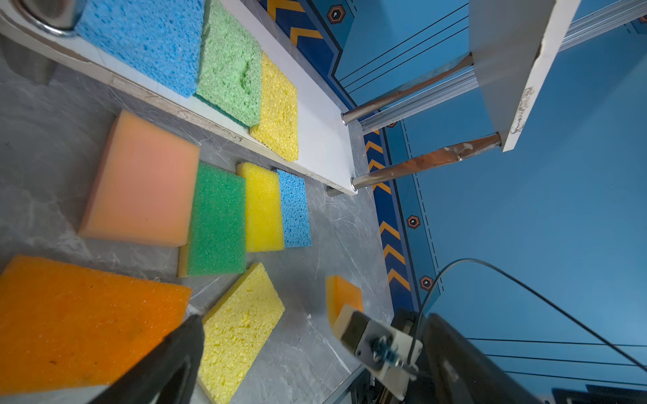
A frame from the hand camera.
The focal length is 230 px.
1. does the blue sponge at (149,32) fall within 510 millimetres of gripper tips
Yes.
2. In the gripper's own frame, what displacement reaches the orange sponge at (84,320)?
157 millimetres left; 52 millimetres down; 44 millimetres forward.
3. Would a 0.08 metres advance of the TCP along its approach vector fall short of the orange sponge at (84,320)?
No.
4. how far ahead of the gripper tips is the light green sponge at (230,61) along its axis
217 millimetres.
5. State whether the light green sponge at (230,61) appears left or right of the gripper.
Left.
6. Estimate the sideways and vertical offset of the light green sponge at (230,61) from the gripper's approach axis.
87 millimetres left; 102 millimetres up.
